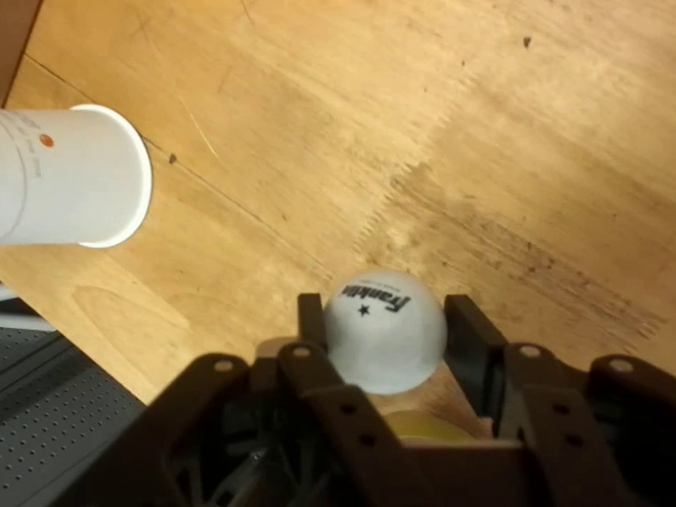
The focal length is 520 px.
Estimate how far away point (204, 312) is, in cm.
31.3
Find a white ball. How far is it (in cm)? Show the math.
Pixel: (387, 328)
Edges: (382, 270), (391, 394)
Span in the image = sqrt((391 - 382)^2 + (394 - 270)^2) = 124 px
Actual span ≈ 3.8 cm
Distance = focal length * actual span / span in the image = 520 * 3.8 / 124 = 15.9 cm
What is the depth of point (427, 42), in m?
0.25
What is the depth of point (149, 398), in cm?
33.8
